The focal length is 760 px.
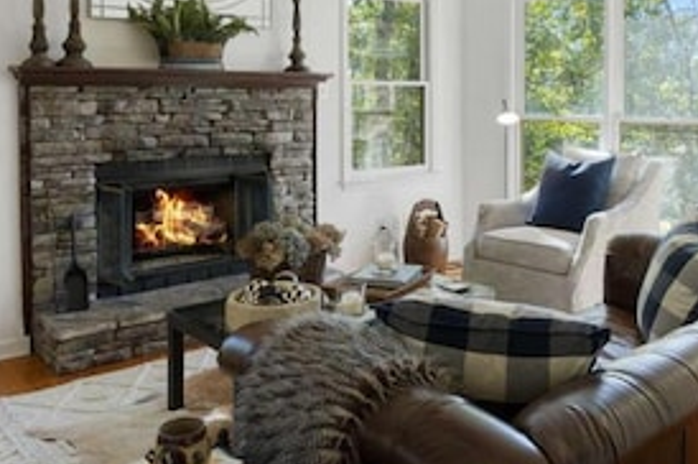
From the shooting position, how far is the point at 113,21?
13.6 ft

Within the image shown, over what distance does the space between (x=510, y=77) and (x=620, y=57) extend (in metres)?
0.90

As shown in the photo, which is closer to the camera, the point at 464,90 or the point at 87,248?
the point at 87,248

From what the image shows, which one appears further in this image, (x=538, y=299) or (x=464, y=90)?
(x=464, y=90)

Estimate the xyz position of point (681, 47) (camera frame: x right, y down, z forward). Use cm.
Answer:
(212, -117, 452)

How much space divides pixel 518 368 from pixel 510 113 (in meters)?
4.12

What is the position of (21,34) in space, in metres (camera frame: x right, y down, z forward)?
(-1.63, -1.01, 3.87)

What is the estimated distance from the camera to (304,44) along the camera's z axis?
4859mm

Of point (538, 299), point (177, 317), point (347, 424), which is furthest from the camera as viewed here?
point (538, 299)

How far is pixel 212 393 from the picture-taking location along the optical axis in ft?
11.3

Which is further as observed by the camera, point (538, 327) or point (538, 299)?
point (538, 299)

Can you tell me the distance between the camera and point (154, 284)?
4.35 metres

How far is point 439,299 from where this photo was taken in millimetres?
1733

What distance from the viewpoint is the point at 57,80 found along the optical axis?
150 inches

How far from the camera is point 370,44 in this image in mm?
5285

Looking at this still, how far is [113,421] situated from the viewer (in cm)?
322

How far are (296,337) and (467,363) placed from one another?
0.37 m

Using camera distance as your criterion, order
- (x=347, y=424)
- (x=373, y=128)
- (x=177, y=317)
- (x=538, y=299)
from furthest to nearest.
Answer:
(x=373, y=128) → (x=538, y=299) → (x=177, y=317) → (x=347, y=424)

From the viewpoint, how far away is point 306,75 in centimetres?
464

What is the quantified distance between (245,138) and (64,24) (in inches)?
45.8

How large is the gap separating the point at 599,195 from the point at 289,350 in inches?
119

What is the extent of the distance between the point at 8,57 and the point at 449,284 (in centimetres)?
245

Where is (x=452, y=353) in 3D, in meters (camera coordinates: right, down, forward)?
(0.23, 0.25, 1.68)
